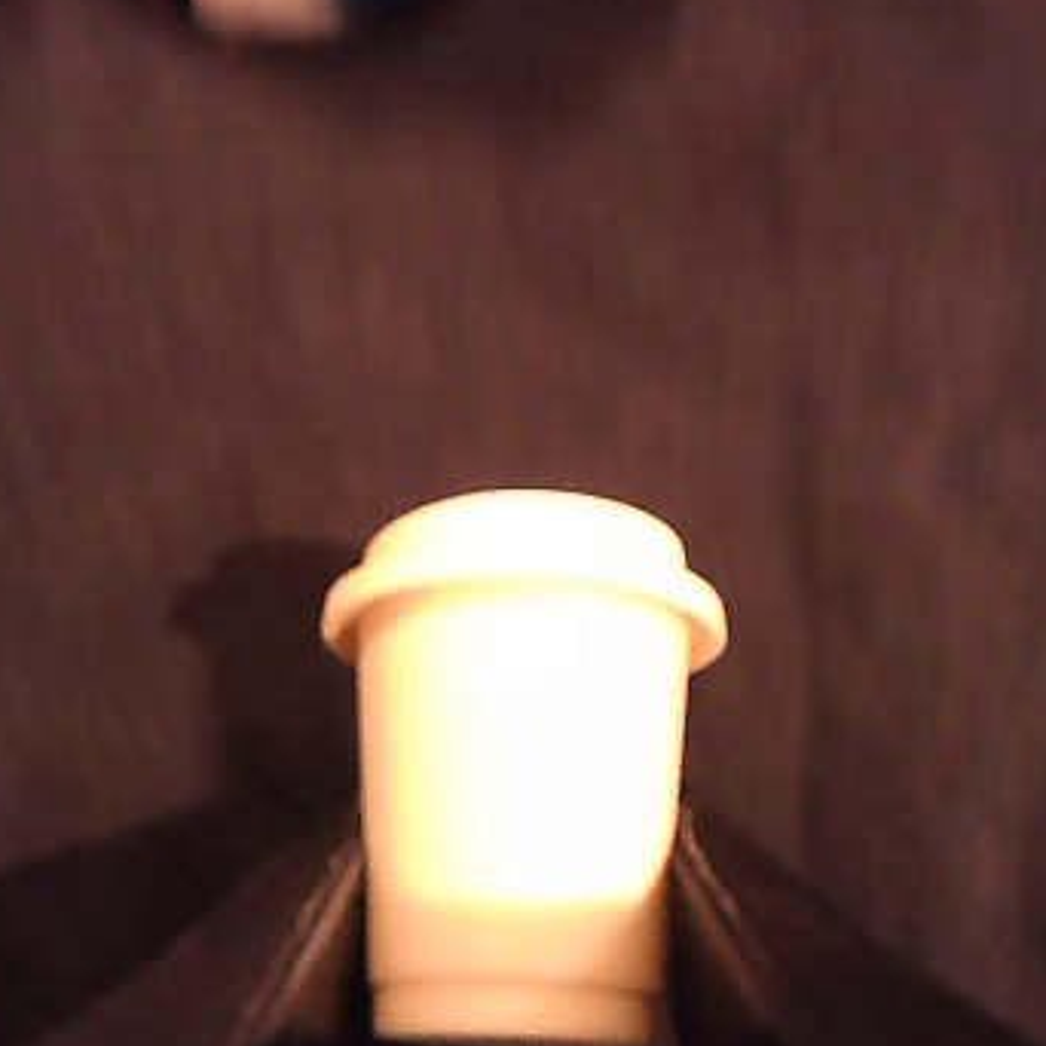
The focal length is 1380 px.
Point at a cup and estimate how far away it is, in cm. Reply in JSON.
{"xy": [524, 628], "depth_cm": 11.5}
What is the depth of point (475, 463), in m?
0.176
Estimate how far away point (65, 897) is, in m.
0.139
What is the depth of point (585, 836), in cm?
11.1
